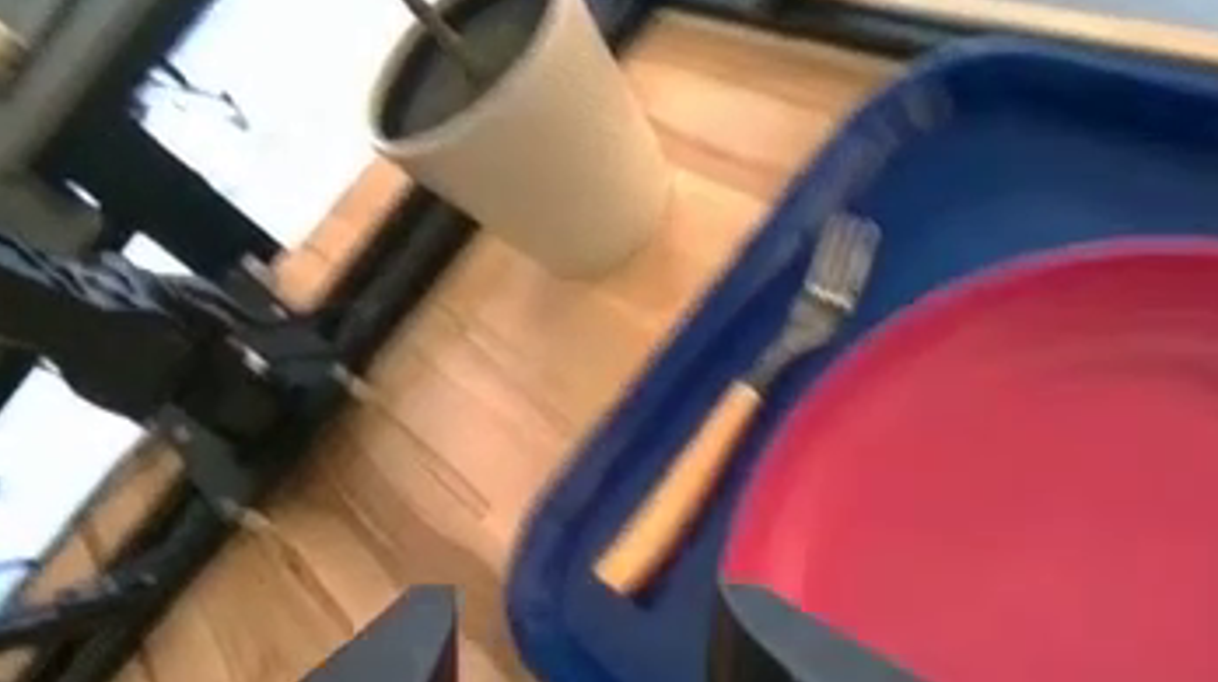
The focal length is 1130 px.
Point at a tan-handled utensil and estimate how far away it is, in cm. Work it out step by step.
Location: (642, 550)
Endpoints: (620, 590), (870, 223)
Span in pixels = sqrt((870 - 620)**2 + (590 - 223)**2) = 444 px
Actual span ~ 20.7 cm
Depth = focal length * actual span / span in pixels = 1130 * 20.7 / 444 = 52.7 cm
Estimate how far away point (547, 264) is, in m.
0.642
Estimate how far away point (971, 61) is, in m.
0.515
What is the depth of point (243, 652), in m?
0.672
